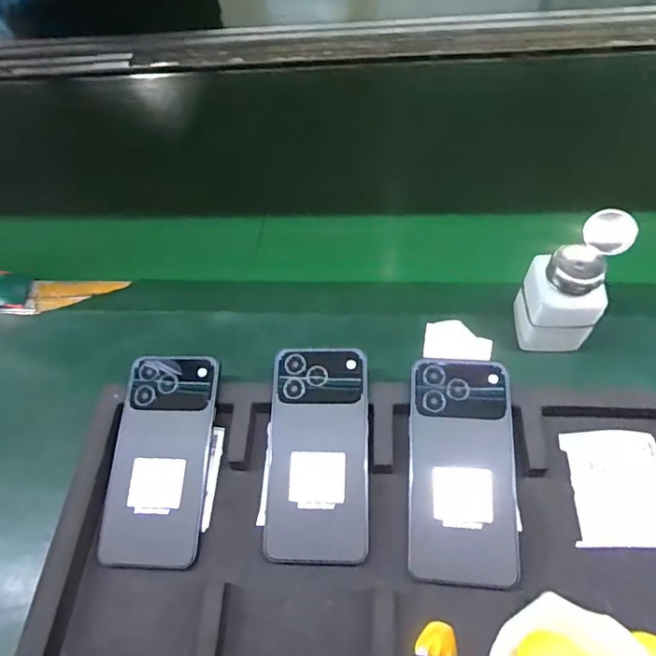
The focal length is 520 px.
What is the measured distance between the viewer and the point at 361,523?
37.8 centimetres

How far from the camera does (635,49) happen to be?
0.700 m

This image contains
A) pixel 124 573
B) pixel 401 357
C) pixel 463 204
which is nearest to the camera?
pixel 124 573

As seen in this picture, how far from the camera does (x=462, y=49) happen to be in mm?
767

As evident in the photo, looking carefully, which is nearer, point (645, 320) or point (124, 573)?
point (124, 573)

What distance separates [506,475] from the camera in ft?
1.258

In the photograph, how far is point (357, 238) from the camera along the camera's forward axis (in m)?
0.599

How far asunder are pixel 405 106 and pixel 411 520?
0.678 m

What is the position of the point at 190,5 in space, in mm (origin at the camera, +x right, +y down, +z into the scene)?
(-287, -672, 1081)

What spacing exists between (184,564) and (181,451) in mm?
82

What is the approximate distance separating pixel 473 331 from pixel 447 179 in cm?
47.6

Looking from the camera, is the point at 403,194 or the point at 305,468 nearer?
the point at 305,468

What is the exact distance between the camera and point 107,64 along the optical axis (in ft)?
2.696

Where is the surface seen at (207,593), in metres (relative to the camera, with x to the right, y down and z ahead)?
(-0.082, 0.181, 0.355)

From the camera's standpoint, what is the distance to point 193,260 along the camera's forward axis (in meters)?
0.572

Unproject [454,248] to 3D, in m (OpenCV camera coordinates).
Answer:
(0.145, -0.091, 0.594)

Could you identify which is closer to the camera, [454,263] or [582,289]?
[582,289]

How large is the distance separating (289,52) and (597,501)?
0.724 meters

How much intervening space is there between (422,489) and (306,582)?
10.5 centimetres

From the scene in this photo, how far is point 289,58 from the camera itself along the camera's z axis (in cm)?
76.8

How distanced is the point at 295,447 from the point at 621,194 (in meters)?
0.640

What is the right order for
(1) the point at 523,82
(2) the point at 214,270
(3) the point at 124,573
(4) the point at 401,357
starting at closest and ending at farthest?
(3) the point at 124,573
(4) the point at 401,357
(2) the point at 214,270
(1) the point at 523,82

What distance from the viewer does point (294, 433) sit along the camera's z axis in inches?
15.93
